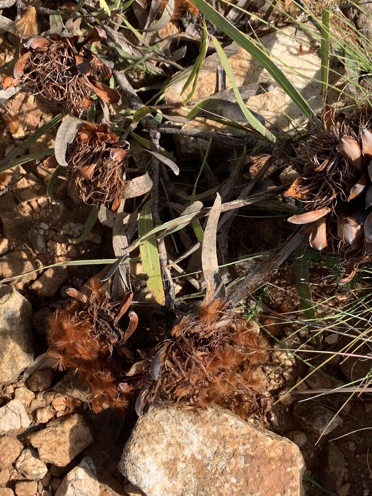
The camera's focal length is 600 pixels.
Comparing the narrow green leaf at <304, 281> with the brown plant debris at <206, 363>, the nearer to the camera is the brown plant debris.
Of the pale yellow rock at <257, 74> and the curved dry leaf at <210, 251>, the one with the larger depth is the pale yellow rock.
A straight line from the narrow green leaf at <304, 281> to the brown plant debris at <206, 363> would be 9.7 cm long.
From the lens, the charred dark stick at <215, 137> is about 39.8 cm away.
Taking depth into account, the pale yellow rock at <257, 74> and the curved dry leaf at <210, 251> are 15.2 cm apart.
The distance from the charred dark stick at <215, 137> to the point at <138, 343> is 14.9 cm.
